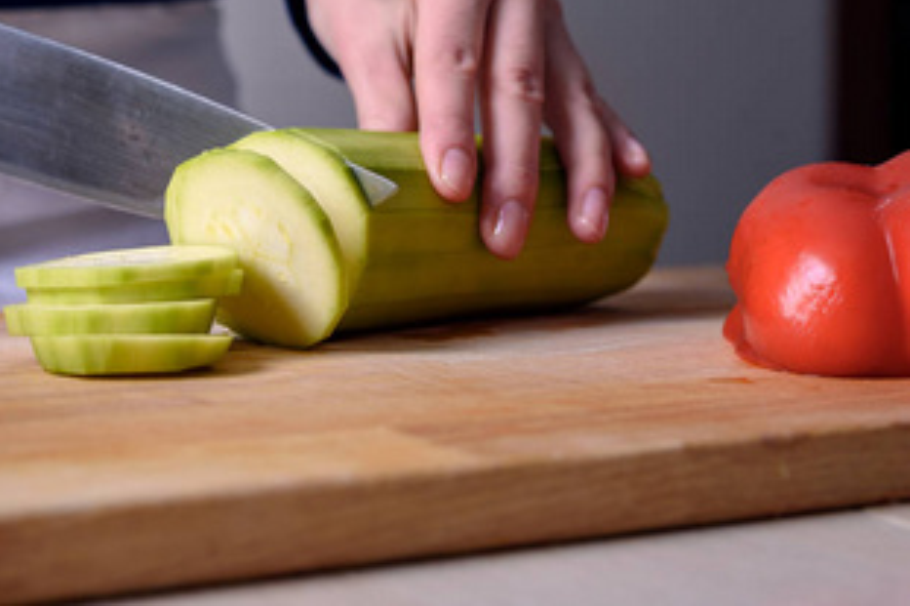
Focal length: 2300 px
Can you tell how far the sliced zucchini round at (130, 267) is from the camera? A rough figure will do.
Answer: Approximately 68 centimetres
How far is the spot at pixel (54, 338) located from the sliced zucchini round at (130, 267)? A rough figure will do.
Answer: Approximately 3 centimetres
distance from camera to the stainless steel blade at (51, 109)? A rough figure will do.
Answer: Approximately 77 centimetres
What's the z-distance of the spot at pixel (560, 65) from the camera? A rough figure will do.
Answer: Approximately 82 centimetres
